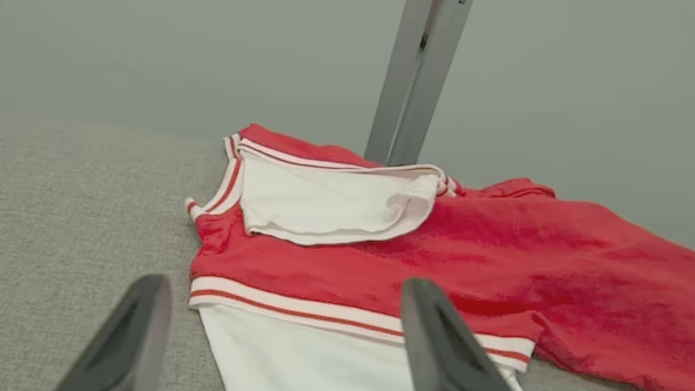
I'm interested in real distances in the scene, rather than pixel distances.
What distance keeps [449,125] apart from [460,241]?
1.582 feet

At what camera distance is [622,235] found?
1.120ft

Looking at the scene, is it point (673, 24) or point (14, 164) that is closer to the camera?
point (14, 164)

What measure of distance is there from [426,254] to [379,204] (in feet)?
0.15

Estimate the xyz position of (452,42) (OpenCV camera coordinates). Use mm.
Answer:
(127, -188, 763)

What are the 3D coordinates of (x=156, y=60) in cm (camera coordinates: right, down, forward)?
(-24.1, -17.1, 72.0)

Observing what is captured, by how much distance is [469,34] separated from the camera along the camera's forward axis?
0.76 meters

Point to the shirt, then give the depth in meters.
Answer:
[572,295], 0.310 meters

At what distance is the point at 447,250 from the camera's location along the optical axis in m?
0.34

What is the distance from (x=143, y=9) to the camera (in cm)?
69.2

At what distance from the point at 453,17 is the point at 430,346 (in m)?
0.71

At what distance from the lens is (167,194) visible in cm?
35.1

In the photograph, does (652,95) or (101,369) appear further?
(652,95)

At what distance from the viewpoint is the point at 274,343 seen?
247 mm

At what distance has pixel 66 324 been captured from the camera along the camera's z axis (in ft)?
0.76

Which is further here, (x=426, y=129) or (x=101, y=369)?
(x=426, y=129)

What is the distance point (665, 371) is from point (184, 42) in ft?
2.03

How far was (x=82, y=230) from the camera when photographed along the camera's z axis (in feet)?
0.97
